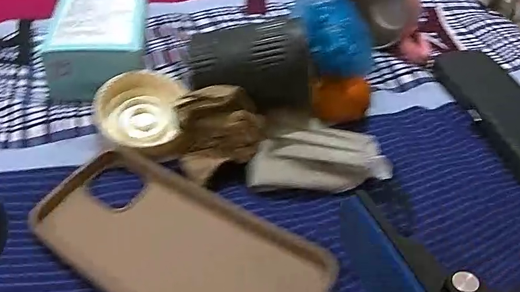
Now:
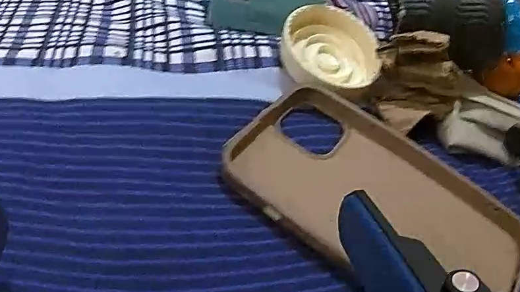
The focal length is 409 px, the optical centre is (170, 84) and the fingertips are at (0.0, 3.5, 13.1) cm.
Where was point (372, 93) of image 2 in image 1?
[180, 146]
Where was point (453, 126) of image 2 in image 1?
[257, 167]
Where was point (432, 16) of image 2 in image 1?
[219, 71]
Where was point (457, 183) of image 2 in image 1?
[251, 223]
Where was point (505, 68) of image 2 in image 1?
[337, 96]
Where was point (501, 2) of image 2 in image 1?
[308, 38]
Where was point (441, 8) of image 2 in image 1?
[230, 61]
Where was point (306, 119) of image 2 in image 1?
[115, 177]
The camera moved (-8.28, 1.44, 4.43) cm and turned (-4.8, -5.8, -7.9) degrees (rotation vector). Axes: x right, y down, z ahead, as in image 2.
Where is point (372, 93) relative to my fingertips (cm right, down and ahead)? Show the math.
Same point in image 1: (180, 146)
Lens distortion: too large to triangulate
Depth by eye: about 19.6 cm
Right of the camera: about 10.6 cm
Down from the camera: about 0.5 cm
From the fingertips = (right, down, depth) - fingertips = (10.6, 0.5, 19.6) - (0.0, 3.5, 13.1) = (10.6, -3.0, 6.5) cm
Would the fingertips close on that exact spot? no
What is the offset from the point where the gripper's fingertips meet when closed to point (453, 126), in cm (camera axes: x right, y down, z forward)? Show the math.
Same point in image 1: (257, 167)
Lens distortion: too large to triangulate
Depth by eye: about 17.6 cm
Right of the camera: about 14.9 cm
Down from the camera: about 2.2 cm
From the fingertips = (right, down, depth) - fingertips = (14.9, 2.2, 17.6) - (0.0, 3.5, 13.1) = (14.9, -1.3, 4.5) cm
Would the fingertips close on that exact spot? no
